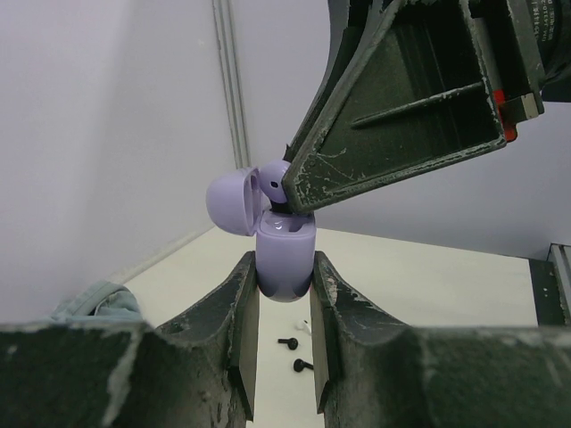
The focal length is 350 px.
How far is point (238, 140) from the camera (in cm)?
94.4
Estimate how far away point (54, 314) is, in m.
0.570
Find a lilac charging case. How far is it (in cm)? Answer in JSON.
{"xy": [284, 235], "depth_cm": 10.9}
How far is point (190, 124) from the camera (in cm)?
80.7
